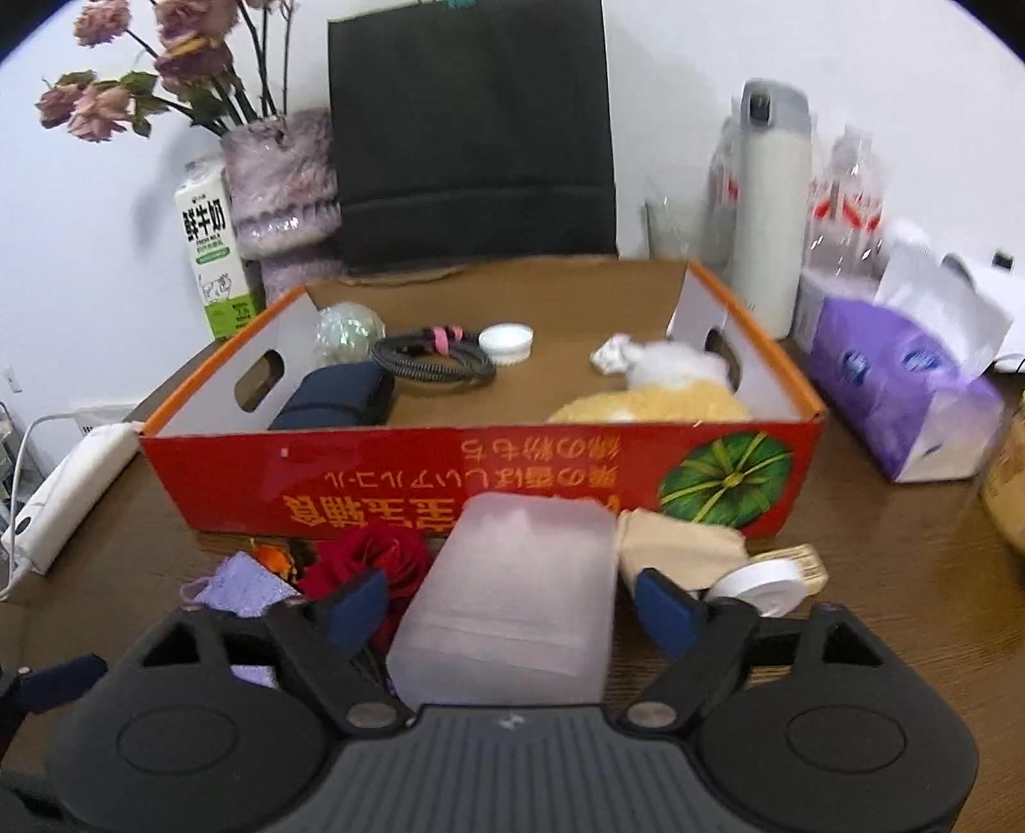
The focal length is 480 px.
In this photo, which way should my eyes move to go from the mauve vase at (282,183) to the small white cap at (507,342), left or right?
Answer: right
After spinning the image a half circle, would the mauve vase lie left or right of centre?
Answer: right
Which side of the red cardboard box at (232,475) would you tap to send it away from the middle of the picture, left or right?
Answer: right
